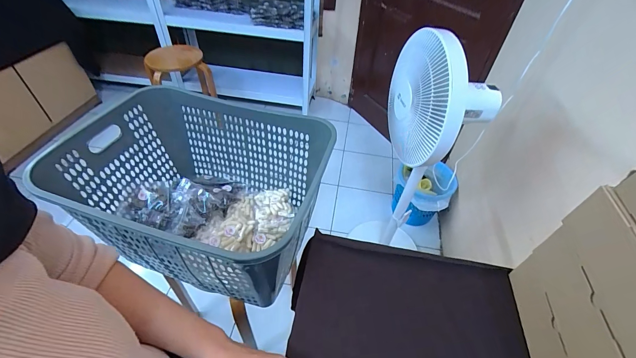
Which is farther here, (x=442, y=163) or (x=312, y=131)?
(x=442, y=163)

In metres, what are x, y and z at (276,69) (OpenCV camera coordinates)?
(-0.305, -0.799, 2.200)

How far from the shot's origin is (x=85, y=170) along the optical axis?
0.706m

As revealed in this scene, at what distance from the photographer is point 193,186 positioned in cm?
94.4

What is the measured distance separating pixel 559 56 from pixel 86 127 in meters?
1.218

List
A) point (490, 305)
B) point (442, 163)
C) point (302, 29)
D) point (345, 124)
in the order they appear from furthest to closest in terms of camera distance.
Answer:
1. point (345, 124)
2. point (302, 29)
3. point (442, 163)
4. point (490, 305)

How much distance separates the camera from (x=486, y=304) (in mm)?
467

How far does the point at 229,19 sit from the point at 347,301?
1.789 metres

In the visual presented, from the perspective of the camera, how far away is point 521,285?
46.9 centimetres

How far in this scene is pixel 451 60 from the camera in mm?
626

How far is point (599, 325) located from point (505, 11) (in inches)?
50.49

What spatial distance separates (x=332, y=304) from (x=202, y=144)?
67.9 centimetres

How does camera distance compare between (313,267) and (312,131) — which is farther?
(312,131)

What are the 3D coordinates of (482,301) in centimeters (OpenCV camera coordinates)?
(25.6, 19.1, 47.0)

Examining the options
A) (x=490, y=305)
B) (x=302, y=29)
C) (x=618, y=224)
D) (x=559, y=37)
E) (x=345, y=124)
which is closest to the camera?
(x=618, y=224)

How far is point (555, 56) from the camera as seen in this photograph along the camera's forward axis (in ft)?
2.669

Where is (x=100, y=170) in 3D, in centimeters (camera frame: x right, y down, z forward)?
(-53.6, -2.1, 74.3)

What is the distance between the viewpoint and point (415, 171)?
982mm

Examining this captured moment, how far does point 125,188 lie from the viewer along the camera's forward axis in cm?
81.9

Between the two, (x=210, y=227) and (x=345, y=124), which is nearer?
(x=210, y=227)

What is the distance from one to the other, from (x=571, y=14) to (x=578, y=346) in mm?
759

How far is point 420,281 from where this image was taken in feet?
1.610

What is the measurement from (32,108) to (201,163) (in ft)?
4.524
